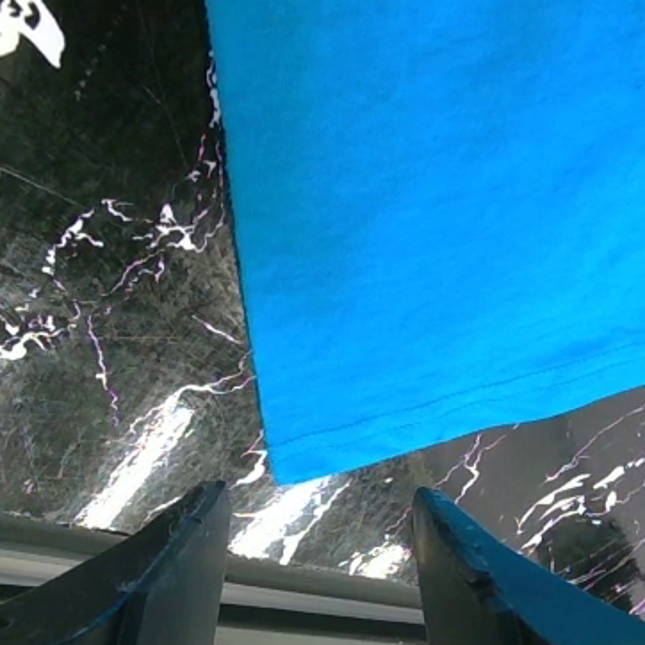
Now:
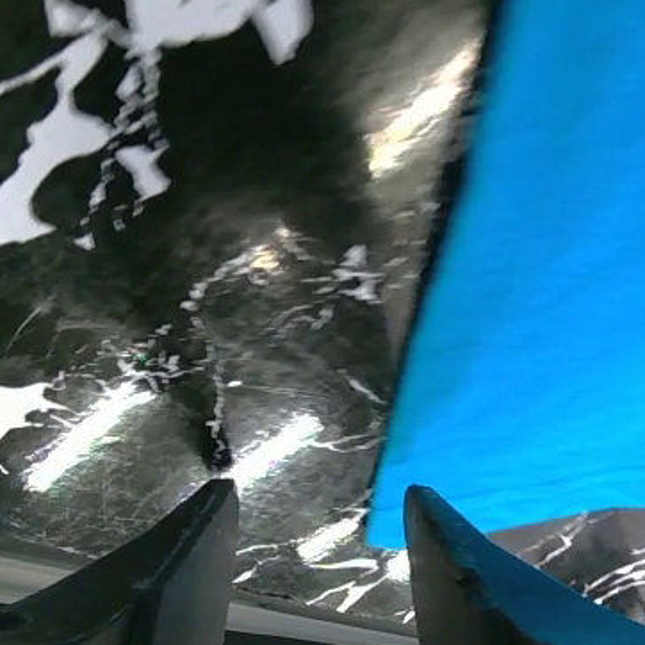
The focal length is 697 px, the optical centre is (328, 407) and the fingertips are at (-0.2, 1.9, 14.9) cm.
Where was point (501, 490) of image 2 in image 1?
[379, 417]
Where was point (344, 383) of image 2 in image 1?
[201, 327]
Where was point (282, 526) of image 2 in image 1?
[195, 474]
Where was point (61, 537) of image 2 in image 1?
[4, 500]
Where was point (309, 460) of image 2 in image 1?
[196, 404]
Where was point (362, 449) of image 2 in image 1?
[239, 389]
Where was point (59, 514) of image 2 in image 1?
out of view
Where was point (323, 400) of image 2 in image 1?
[187, 344]
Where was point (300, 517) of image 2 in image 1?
[208, 464]
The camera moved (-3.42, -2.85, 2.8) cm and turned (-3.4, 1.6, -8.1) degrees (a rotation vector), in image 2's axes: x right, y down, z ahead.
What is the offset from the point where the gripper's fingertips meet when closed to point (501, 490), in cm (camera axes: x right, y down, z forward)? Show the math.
Match in image 1: (379, 417)
Lens distortion: small
Corrected for the turn = (379, 417) rotated by (3.4, -1.6, 8.1) degrees = (361, 381)
Shift in x = 361 - 501 = -140 px
Pixels from centre = 361 - 328 = 33 px
Depth = (focal length · move right - pixels from centre · move ahead) / shift = (697 · (-3.42) - 33 · 2.8) / (-140) = (-2383.74 - 92.4) / (-140) = -2476.14 / (-140) = 17.7 cm
Right of the camera = (x - centre x) · depth / focal length = (501 - 328) · 17.7 / 697 = 4.4 cm
Down from the camera = (y - centre y) · depth / focal length = (490 - 407) · 17.7 / 697 = 2.1 cm
From the fingertips = (right, down, depth) - fingertips = (4.4, 2.1, 17.7) - (-0.2, 1.9, 14.9) = (4.6, 0.2, 2.8) cm
Would closing now pinch that exact spot? no
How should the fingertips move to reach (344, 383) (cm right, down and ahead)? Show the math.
Match in image 1: (201, 327)
Lens distortion: small
Corrected for the turn = (201, 327) rotated by (3.4, -1.6, 8.1) degrees = (195, 266)
Shift in x = 195 - 344 = -149 px
Pixels from centre = 195 - 328 = -133 px
Depth = (focal length · move right - pixels from centre · move ahead) / shift = (697 · (-3.42) - (-133) · 2.8) / (-149) = (-2383.74 - (-372.4)) / (-149) = -2011.34 / (-149) = 13.5 cm
Right of the camera = (x - centre x) · depth / focal length = (344 - 328) · 13.5 / 697 = 0.3 cm
Down from the camera = (y - centre y) · depth / focal length = (383 - 407) · 13.5 / 697 = -0.5 cm
From the fingertips = (right, down, depth) - fingertips = (0.3, -0.5, 13.5) - (-0.2, 1.9, 14.9) = (0.5, -2.4, -1.4) cm
Would closing now pinch that exact spot? no
